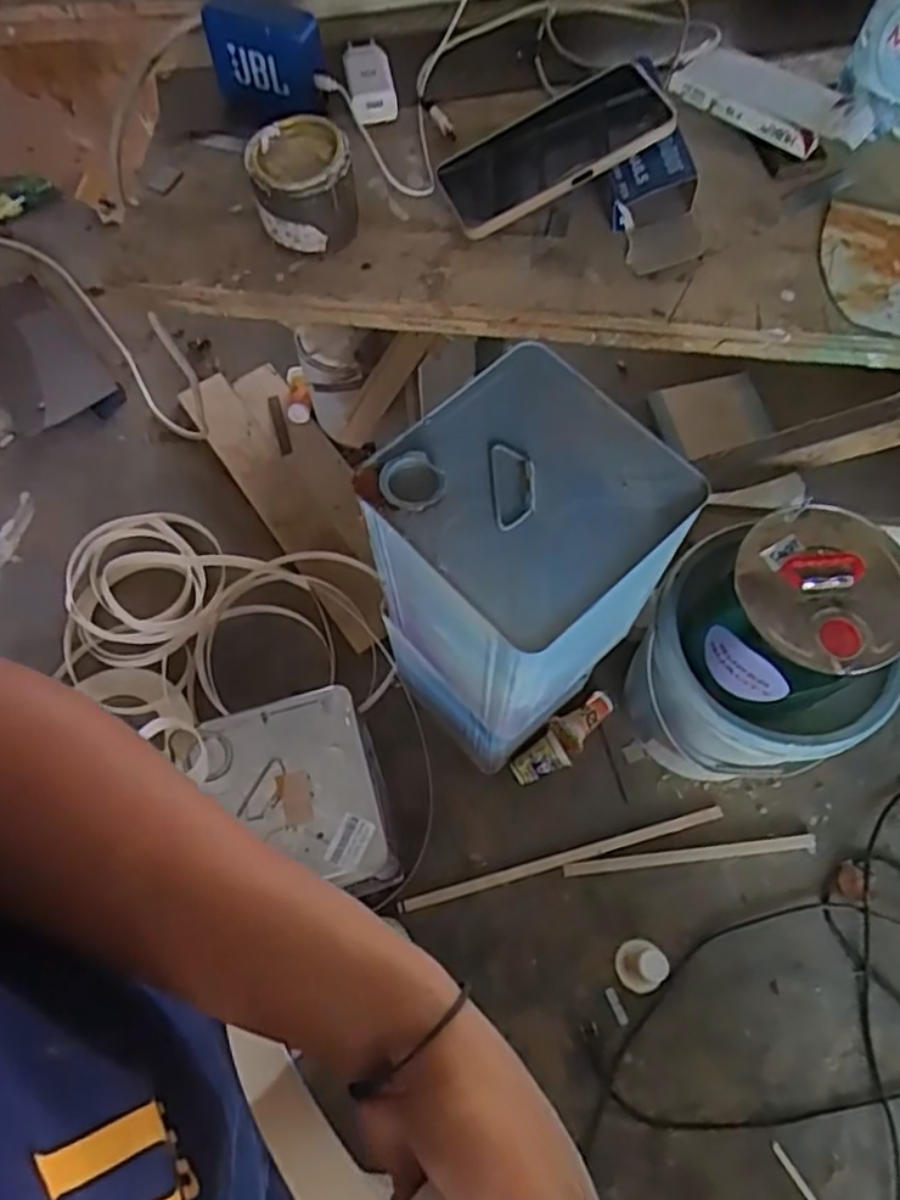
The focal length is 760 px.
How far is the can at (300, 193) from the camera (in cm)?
55.5
